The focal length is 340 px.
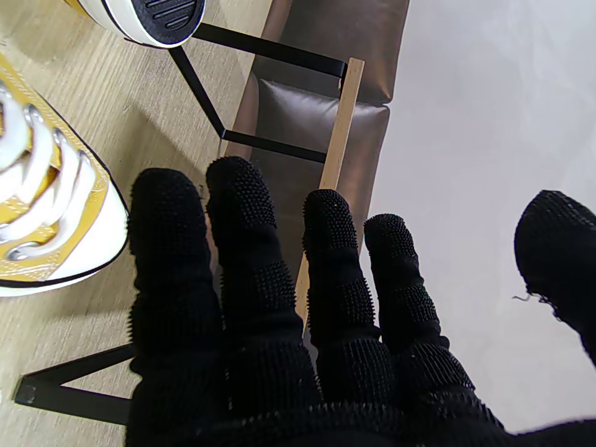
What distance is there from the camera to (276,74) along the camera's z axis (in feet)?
1.704

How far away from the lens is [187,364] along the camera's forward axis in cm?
7.8

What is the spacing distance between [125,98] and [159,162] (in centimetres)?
7.5

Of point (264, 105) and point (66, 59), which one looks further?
point (264, 105)

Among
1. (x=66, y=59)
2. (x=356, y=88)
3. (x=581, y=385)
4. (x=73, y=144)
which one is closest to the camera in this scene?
(x=73, y=144)

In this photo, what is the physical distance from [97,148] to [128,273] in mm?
128

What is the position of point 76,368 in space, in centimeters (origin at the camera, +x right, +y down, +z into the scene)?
(-16.4, 10.8, 27.5)

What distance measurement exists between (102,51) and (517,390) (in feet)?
1.939

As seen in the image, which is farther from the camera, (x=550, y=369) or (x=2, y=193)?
(x=550, y=369)

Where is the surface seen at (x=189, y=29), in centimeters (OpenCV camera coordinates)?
(-6.3, -11.5, 20.9)

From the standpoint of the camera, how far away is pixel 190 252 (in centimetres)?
8.7

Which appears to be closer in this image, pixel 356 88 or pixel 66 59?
pixel 66 59

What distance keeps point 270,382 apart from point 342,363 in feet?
0.067

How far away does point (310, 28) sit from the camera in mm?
521

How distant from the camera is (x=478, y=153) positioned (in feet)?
1.573

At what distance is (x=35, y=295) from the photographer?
230 mm

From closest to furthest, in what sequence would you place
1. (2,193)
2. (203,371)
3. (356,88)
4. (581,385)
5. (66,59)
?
1. (203,371)
2. (2,193)
3. (66,59)
4. (356,88)
5. (581,385)

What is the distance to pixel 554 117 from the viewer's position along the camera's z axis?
1.569 ft

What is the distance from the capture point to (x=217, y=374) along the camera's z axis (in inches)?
3.13

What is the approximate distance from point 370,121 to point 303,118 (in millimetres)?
102

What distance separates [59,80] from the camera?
20.5 centimetres

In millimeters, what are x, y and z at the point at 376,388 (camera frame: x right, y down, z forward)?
(20, 41, 83)

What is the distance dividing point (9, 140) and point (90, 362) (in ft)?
0.763
